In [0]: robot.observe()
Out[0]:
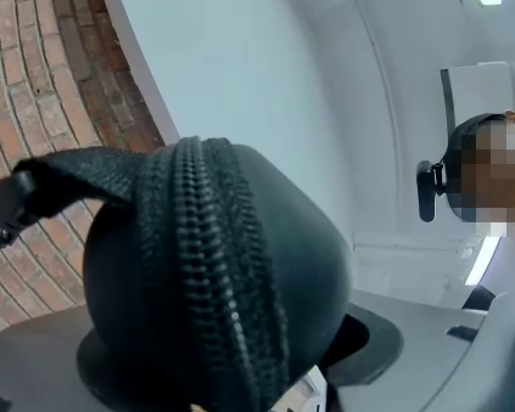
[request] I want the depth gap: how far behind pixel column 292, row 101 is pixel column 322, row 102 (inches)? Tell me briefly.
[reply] It's 13.2 in farther away.
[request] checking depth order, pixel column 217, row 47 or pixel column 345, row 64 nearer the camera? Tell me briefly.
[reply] Should be pixel column 217, row 47.
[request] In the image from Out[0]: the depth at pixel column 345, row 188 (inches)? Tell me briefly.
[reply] 62.3 in from the camera.
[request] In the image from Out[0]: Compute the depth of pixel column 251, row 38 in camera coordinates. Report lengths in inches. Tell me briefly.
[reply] Maybe 23.5 in.
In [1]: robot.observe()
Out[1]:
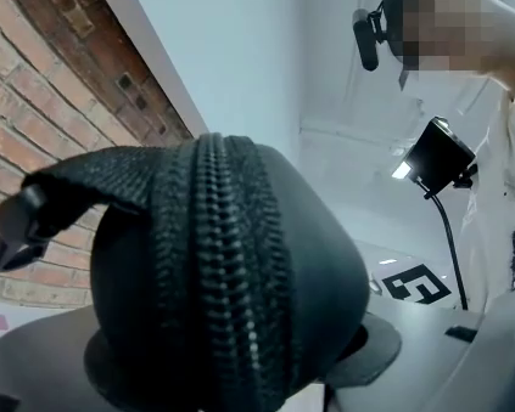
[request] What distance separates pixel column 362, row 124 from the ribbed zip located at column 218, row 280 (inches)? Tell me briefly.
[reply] They're about 91.2 in apart.
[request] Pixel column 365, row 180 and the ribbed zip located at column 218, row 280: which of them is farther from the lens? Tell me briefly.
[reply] Farther: pixel column 365, row 180
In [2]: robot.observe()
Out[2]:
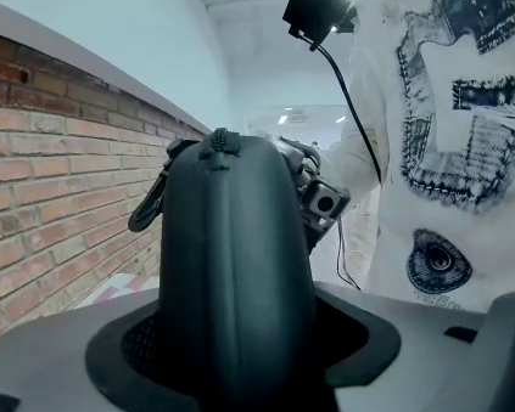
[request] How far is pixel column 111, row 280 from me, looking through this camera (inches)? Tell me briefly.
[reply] It's 20.0 in away.
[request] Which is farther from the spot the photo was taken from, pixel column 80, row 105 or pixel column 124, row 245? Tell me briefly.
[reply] Probably pixel column 124, row 245.
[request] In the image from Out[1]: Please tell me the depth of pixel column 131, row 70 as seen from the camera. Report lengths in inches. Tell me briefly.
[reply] Approximately 14.1 in.
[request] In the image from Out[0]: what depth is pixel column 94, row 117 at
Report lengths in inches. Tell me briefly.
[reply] Pixel column 94, row 117 sits about 13.6 in away.
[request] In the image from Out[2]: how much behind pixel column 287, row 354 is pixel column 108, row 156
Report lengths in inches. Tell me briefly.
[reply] Pixel column 108, row 156 sits 18.8 in further back.
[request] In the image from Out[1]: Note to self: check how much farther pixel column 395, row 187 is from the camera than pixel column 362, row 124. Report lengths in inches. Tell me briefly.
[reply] 18.8 in.
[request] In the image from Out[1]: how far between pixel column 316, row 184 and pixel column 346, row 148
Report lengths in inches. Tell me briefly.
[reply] Just about 35.0 in.
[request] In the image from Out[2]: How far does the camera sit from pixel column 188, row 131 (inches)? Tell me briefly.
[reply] Around 53.4 in.
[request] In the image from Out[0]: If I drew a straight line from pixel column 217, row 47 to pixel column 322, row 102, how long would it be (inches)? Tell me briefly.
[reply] roughly 37.6 in
